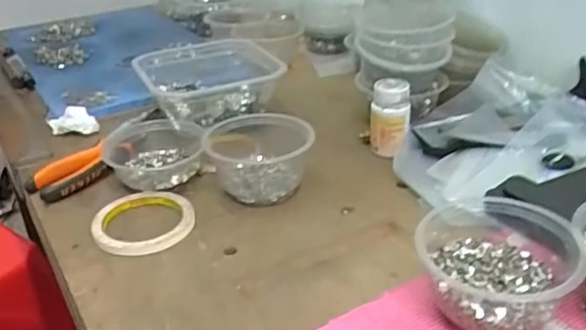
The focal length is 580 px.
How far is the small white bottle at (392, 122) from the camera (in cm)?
67.2
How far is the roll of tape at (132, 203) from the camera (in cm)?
57.0
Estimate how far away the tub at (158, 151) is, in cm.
66.6
